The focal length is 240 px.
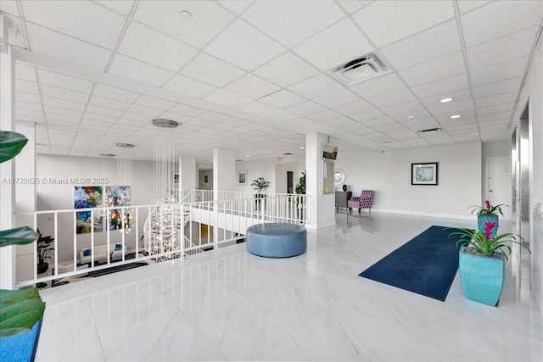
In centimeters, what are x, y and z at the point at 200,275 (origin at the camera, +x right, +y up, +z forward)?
(-94, -126, 320)

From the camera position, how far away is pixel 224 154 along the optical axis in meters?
9.09

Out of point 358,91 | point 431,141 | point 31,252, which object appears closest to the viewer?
point 358,91

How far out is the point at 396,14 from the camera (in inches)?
79.3

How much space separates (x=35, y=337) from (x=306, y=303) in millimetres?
2345

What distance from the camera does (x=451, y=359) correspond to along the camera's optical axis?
1.73 meters

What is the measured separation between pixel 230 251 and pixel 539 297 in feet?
12.7

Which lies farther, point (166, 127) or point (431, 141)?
point (431, 141)

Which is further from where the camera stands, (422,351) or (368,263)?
(368,263)

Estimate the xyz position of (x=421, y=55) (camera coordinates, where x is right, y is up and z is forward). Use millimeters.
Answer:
(1629, 1366, 2621)

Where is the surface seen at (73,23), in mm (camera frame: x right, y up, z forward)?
(-1696, 1351, 2062)

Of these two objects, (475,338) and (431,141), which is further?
(431,141)

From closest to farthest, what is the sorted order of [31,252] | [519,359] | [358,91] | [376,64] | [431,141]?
[519,359] < [376,64] < [358,91] < [31,252] < [431,141]

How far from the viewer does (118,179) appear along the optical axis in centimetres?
1148

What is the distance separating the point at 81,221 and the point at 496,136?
16051 millimetres

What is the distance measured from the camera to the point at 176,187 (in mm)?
11844

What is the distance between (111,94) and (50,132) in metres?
3.82

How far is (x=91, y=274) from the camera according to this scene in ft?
29.1

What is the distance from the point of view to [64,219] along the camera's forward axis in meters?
10.1

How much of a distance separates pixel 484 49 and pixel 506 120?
3973 millimetres

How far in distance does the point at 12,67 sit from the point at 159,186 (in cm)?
990

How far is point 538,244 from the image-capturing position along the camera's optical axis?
2428 millimetres

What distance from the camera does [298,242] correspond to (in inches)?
159
